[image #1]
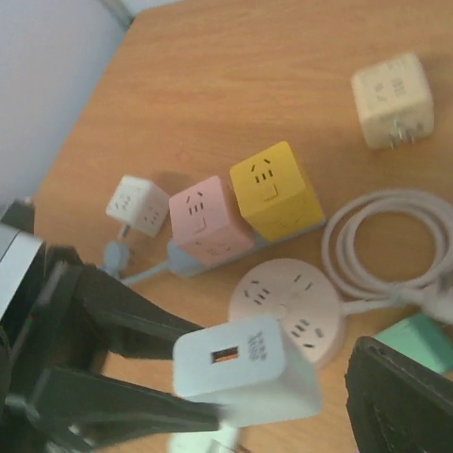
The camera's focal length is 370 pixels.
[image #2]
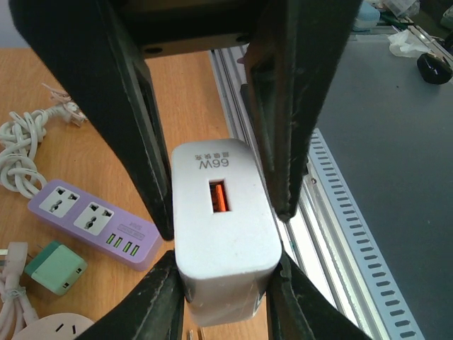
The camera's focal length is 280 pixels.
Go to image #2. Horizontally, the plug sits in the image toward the left.
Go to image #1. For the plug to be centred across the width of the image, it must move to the left.
